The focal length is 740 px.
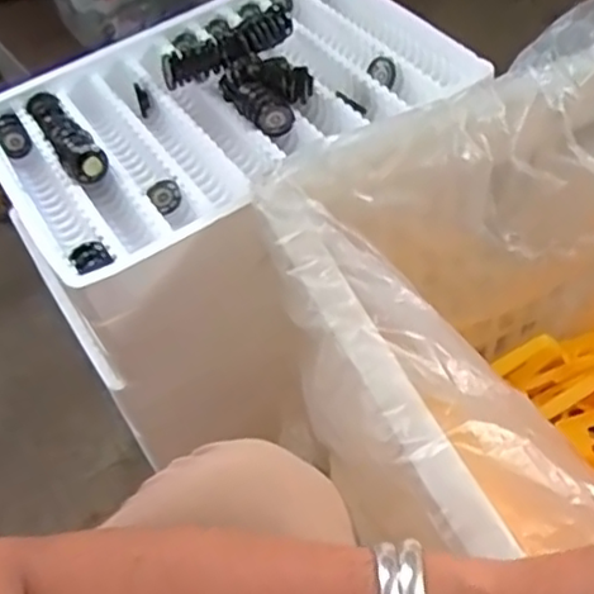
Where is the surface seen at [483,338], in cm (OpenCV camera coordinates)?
(18.6, 4.2, 73.1)

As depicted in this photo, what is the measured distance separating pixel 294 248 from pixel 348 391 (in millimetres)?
97

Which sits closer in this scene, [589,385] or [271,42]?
[271,42]

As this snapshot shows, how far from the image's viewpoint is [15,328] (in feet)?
3.23

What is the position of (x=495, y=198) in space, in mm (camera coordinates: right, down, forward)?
(151, -75, 559)

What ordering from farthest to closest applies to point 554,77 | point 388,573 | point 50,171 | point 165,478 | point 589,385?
point 589,385 → point 50,171 → point 554,77 → point 165,478 → point 388,573

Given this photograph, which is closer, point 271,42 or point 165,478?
point 165,478

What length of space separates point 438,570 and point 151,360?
0.34m

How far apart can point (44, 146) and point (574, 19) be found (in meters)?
0.41

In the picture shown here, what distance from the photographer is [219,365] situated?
1.896 ft

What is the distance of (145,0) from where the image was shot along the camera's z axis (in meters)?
1.32

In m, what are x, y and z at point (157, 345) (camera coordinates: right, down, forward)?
(-0.101, 0.035, 0.541)

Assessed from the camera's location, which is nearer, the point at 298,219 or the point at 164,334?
the point at 298,219

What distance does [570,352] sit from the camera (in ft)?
2.47

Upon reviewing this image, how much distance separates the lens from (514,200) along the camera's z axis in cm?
55.3

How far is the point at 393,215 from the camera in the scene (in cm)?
54.5

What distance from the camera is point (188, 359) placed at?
1.845 feet

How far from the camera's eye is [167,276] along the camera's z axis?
1.637 ft

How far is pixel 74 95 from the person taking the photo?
64.3 cm

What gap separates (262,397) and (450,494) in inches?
11.25

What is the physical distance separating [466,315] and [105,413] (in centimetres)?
44.8

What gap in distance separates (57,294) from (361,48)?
318 mm

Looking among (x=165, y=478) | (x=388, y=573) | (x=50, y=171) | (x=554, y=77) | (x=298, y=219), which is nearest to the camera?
(x=388, y=573)
